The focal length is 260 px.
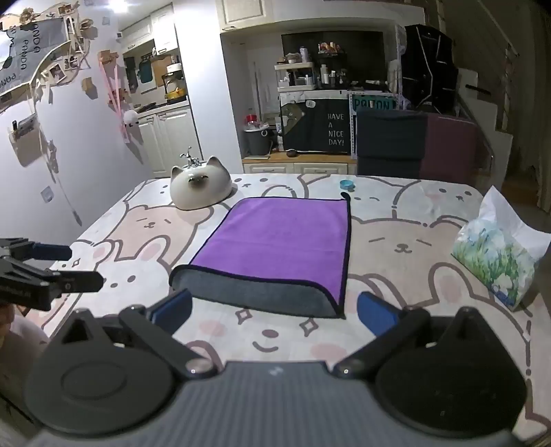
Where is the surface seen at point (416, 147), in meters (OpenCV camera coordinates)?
(0.733, -0.451, 1.141)

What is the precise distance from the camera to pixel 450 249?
0.428m

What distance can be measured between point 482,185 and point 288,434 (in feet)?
8.803

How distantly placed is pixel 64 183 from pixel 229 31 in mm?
1769

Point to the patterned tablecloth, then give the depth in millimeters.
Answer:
(396, 248), 457 millimeters

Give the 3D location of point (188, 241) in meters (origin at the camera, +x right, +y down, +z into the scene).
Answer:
(-0.198, 0.017, 0.557)

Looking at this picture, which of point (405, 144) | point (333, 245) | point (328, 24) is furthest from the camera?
point (328, 24)

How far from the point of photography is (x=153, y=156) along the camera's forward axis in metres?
2.641

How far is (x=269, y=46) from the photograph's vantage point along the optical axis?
2.027 metres

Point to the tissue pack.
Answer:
[496, 261]

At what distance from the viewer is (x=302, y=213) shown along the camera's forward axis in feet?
1.913

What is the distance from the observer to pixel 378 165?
1.256 metres

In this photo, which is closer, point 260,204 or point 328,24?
point 260,204

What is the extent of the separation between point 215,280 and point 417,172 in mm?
1266

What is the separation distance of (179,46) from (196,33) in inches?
8.38

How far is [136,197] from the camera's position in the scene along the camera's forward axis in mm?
806

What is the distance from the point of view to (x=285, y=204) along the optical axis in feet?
2.055

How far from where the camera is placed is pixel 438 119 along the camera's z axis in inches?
56.97

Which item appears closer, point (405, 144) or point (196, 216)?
point (196, 216)
